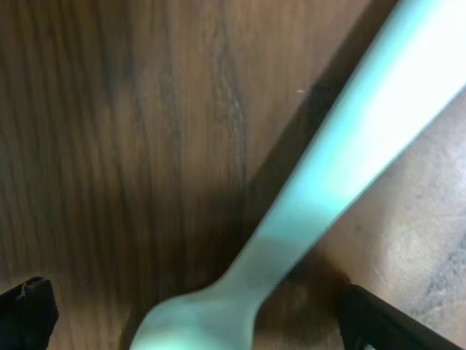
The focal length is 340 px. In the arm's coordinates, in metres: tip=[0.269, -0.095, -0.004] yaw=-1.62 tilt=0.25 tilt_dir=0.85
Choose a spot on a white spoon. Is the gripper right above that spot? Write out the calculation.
White spoon: at (442, 36)
Where the gripper would land: (195, 303)
Offset right in the picture ~ 0.052 m
Offset up in the picture ~ 0.071 m
Picture right, in the arm's axes = (cos(yaw), sin(yaw)) = (cos(-1.62), sin(-1.62)) = (-0.049, -0.999)
Picture up, in the arm's axes = (-sin(yaw), cos(yaw)) = (0.999, -0.049)
Move = offset right * picture right + offset up * picture up = 0.052 * (-0.049, -0.999) + 0.071 * (0.999, -0.049) = (0.068, -0.055) m
Goal = tip + move = (0.269, -0.095) + (0.068, -0.055) = (0.337, -0.150) m
Distance to move = sqrt(0.068**2 + (-0.055)**2) = 0.087 m
Lined up (within 0.02 m)? 0.087 >= 0.02, so no
